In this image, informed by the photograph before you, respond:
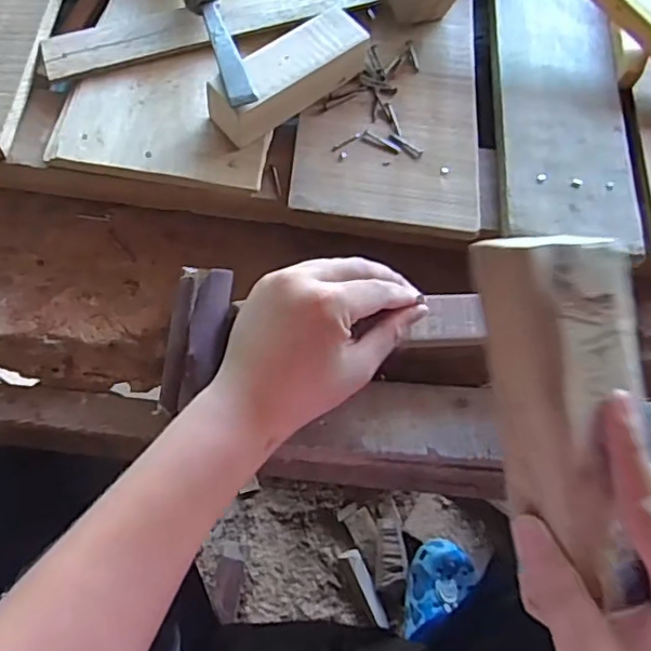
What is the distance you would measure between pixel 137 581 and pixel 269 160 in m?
0.280

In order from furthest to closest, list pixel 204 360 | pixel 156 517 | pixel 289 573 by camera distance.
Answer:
pixel 289 573
pixel 204 360
pixel 156 517

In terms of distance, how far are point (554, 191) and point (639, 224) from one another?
5.9 centimetres

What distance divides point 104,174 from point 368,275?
0.196 metres

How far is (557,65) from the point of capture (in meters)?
0.487

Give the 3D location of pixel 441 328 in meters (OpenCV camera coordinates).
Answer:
(0.072, 0.000, 0.424)

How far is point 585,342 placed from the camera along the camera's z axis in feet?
0.986

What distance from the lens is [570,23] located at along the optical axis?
1.676 ft

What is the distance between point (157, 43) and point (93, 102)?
68mm

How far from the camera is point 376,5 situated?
47.3cm

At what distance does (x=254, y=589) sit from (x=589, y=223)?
826 mm

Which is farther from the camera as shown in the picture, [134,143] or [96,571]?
[134,143]

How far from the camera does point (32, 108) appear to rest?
0.422m

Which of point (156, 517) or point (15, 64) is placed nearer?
point (156, 517)

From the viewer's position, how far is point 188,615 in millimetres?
562

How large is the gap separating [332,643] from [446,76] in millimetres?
474

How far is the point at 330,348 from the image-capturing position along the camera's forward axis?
35.2cm

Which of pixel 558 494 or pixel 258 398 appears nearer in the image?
pixel 558 494

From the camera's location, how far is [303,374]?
1.154 ft

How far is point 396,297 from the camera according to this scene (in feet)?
1.254

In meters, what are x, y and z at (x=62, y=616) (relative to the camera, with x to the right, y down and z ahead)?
(-0.129, 0.140, 0.302)

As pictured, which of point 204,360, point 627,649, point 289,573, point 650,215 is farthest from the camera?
point 289,573

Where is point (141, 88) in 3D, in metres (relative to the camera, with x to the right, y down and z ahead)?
(-0.137, -0.175, 0.429)
